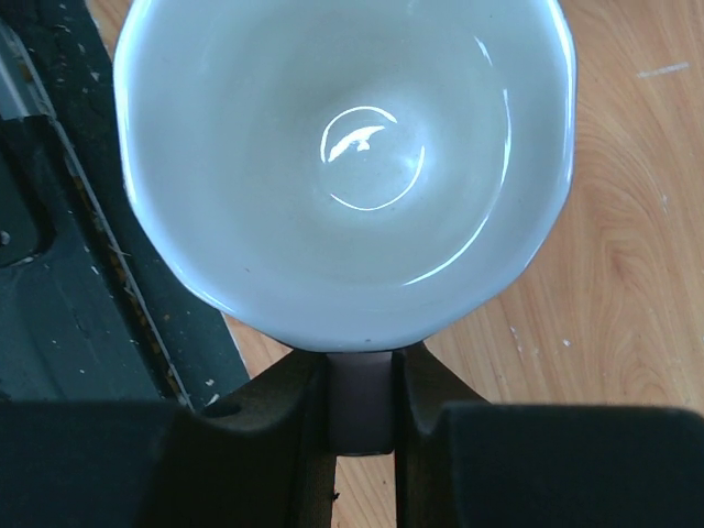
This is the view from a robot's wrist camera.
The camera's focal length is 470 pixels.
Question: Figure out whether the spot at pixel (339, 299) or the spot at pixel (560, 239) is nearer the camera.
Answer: The spot at pixel (339, 299)

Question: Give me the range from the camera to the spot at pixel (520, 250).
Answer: 8.4 cm

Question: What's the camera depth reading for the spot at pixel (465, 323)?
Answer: 20.8 cm

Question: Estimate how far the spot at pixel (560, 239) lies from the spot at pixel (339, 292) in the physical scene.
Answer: 14.6 cm

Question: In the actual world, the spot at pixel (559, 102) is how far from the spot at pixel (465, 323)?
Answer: 14.2 cm

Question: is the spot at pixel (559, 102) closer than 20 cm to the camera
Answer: Yes

